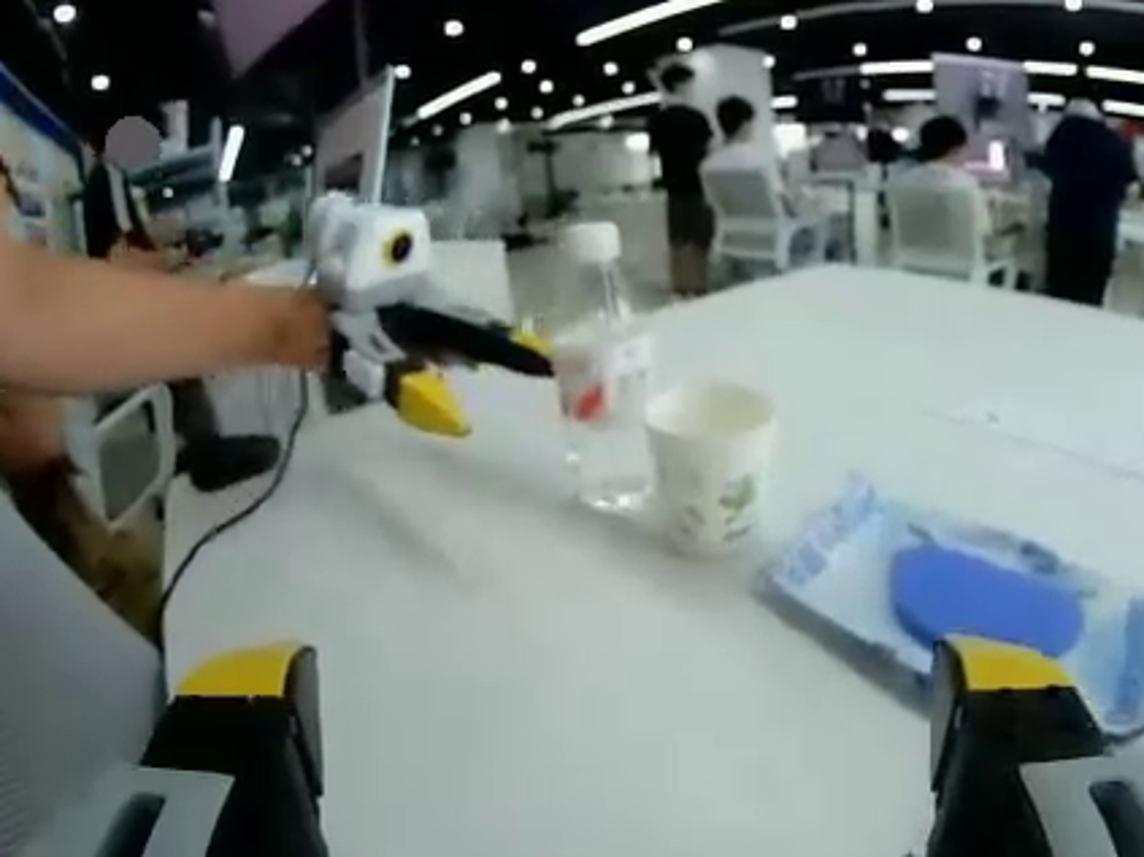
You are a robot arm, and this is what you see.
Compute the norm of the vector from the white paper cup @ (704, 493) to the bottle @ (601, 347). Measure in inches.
4.0 in
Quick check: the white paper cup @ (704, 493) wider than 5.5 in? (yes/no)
No
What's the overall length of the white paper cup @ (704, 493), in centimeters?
9.8 cm
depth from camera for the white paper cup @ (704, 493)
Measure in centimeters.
28.9 cm
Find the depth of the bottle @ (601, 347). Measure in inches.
12.9 in
